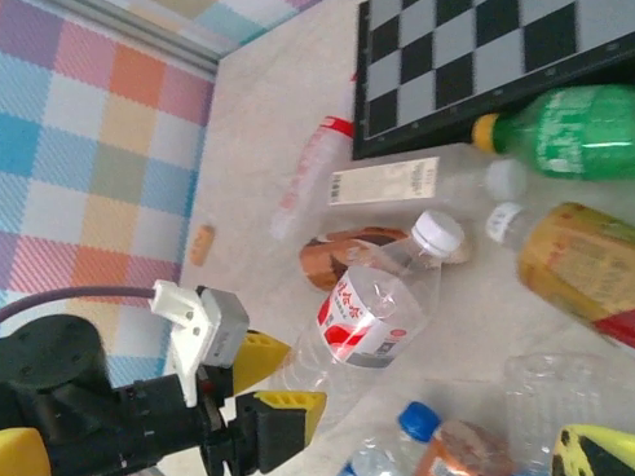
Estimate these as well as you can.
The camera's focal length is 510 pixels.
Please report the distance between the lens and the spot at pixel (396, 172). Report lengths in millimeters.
439 millimeters
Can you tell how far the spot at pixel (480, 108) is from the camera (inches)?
16.1 inches
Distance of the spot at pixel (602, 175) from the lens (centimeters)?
33.2 centimeters
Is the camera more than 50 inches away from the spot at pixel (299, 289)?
no
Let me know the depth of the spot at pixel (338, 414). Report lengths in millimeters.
415 millimeters
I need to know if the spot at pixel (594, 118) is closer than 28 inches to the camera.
yes
